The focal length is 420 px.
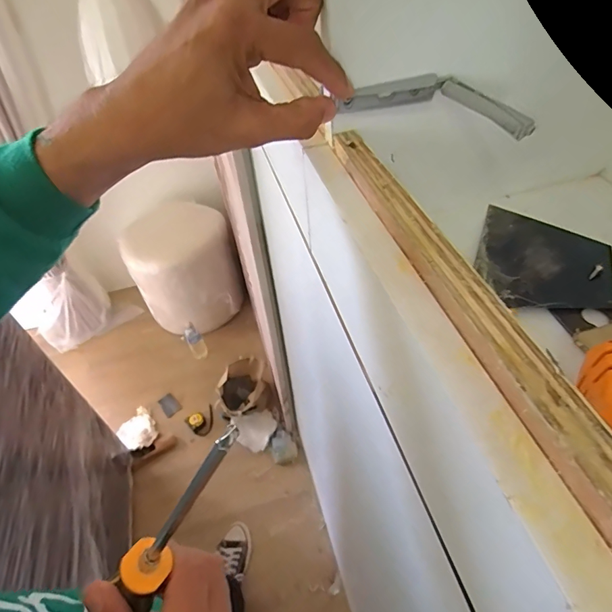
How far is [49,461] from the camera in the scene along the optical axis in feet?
3.15

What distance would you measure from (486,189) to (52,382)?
3.549 ft

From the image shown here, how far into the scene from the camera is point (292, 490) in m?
1.42

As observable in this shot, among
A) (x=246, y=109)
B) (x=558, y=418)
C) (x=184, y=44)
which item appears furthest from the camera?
(x=246, y=109)

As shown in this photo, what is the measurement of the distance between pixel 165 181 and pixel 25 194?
147.7 centimetres

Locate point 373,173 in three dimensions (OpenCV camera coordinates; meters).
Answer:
(0.044, -0.086, 0.270)

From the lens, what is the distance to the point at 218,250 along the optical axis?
66.80 inches

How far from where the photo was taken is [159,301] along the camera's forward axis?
1791 mm

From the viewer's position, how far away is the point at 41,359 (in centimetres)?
104.2

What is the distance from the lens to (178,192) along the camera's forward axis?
5.592 feet

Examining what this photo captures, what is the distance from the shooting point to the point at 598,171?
0.41 m

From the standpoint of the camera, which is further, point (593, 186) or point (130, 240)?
point (130, 240)

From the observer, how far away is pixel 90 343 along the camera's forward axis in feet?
6.31

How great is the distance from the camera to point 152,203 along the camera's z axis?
67.15 inches

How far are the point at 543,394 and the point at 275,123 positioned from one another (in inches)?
8.62

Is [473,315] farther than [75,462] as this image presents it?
No

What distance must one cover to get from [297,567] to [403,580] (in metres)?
0.31

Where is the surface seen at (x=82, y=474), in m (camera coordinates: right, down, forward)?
(-0.593, 0.448, 1.105)

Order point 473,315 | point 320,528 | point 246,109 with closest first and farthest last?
1. point 473,315
2. point 246,109
3. point 320,528

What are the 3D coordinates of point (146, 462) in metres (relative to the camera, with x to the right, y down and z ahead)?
(-0.569, 0.557, 1.481)

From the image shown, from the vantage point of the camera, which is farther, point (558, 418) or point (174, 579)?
point (174, 579)

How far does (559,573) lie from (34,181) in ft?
1.10

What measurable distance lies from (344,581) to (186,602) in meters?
1.26
